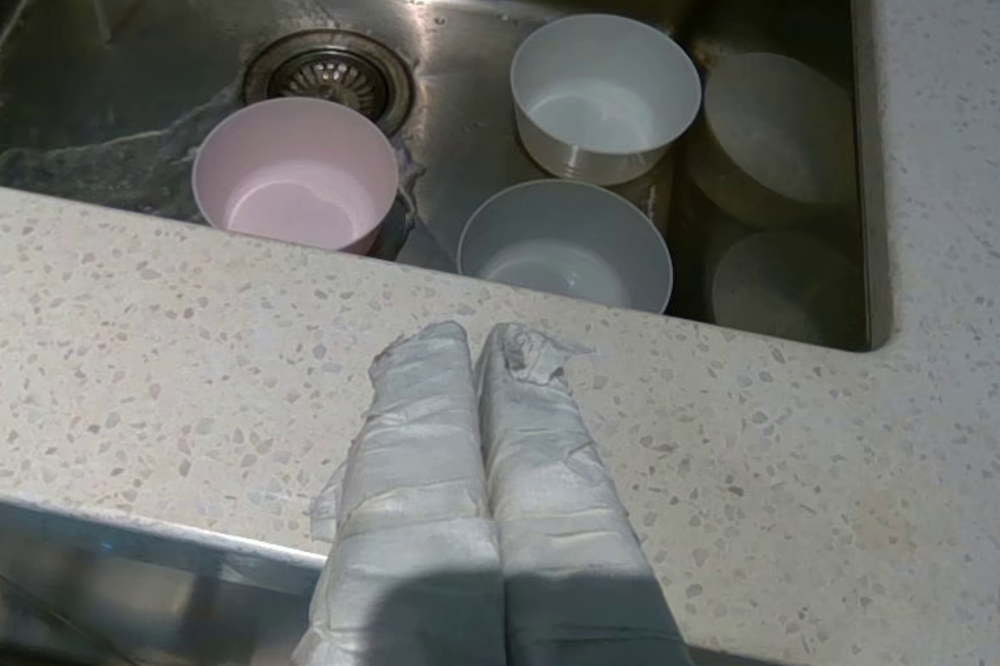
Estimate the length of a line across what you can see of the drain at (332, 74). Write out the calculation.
Real span ~ 11.8 cm
Edges: (255, 58), (411, 92)
Apparent span = sqrt((411 - 255)**2 + (92 - 58)**2) = 160 px
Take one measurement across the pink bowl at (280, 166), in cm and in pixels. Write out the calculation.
Real span ~ 13.1 cm
Edges: (200, 151), (395, 188)
Apparent span = sqrt((395 - 200)**2 + (188 - 151)**2) = 198 px
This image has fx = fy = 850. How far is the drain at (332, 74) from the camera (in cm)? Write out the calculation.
Distance = focal length * real span / apparent span = 850 * 11.8 / 160 = 62.7 cm
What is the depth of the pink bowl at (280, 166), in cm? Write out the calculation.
Distance = focal length * real span / apparent span = 850 * 13.1 / 198 = 56.2 cm
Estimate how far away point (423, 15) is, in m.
0.642
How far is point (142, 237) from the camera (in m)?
0.246
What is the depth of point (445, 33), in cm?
63.6
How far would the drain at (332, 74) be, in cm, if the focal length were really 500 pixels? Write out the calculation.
Distance = focal length * real span / apparent span = 500 * 11.8 / 160 = 36.9 cm
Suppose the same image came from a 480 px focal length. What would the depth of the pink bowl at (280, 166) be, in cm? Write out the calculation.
Distance = focal length * real span / apparent span = 480 * 13.1 / 198 = 31.8 cm
